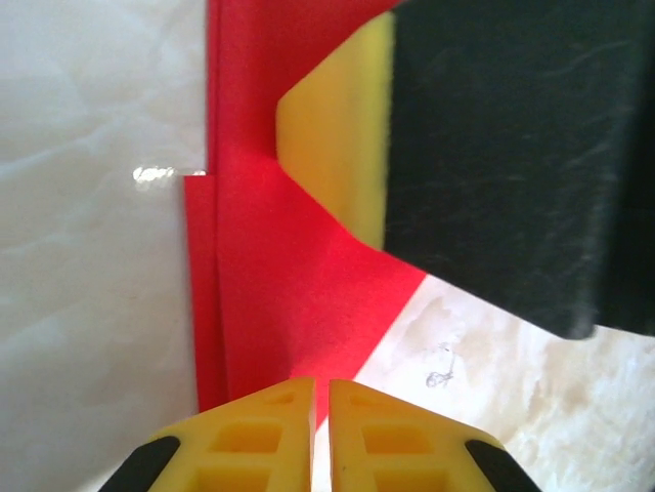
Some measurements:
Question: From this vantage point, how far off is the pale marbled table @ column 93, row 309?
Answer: 8.0 centimeters or so.

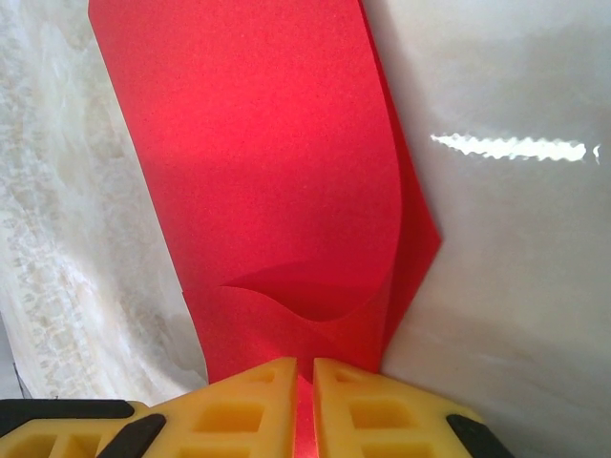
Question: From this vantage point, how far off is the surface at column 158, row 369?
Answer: 16.6 centimeters or so.

